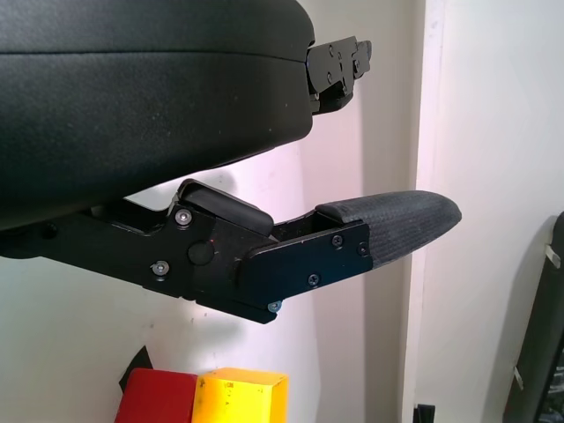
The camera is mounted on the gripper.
> Next, the distance between the surface at [154, 378] and the surface at [156, 397]. (in millimeters)
11 millimetres.
> I need to know: is the surface at [20, 311] nearer the camera than the surface at [261, 392] is?
A) No B) Yes
B)
> What's the z-distance of the surface at [22, 284] from the camera?
A) 157 millimetres B) 85 millimetres
A)
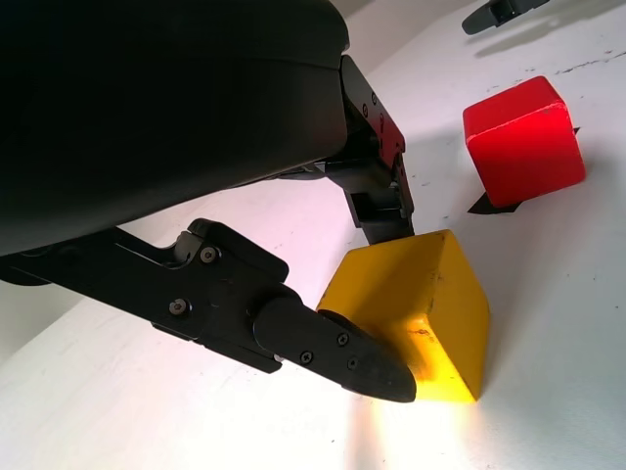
> Next, the distance between the surface at [565, 398] and the surface at [489, 240].
A) 189 millimetres B) 45 millimetres C) 92 millimetres D) 389 millimetres
C)
> I need to know: is the surface at [501, 332] nearer the camera than the surface at [543, 220] is?
A) No B) Yes
B)
> What's the z-distance of the surface at [514, 400] from the camera?
A) 145 millimetres B) 75 millimetres
A)
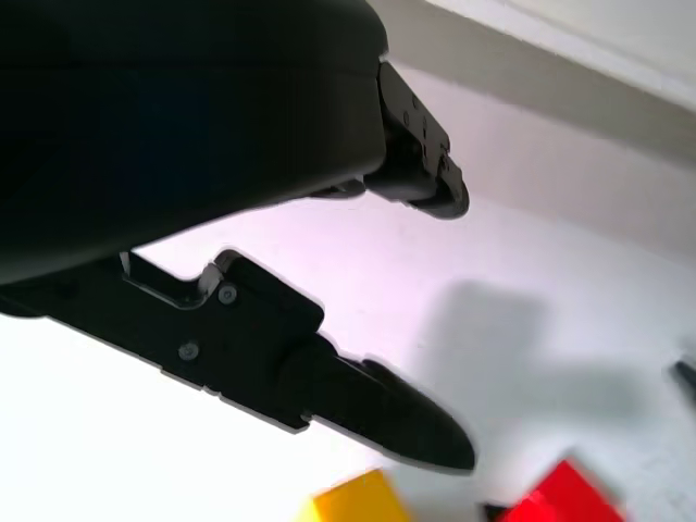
> Next, the distance between the surface at [158, 401] and the surface at [260, 456].
A) 81 millimetres B) 371 millimetres C) 174 millimetres D) 38 millimetres
A)
> I need to know: is the surface at [289, 476] nearer the camera than the surface at [579, 67] is?
A) No B) Yes
B)
> What's the z-distance of the surface at [255, 455] from the camera?
A) 92 millimetres B) 166 millimetres C) 300 millimetres D) 543 millimetres
C)
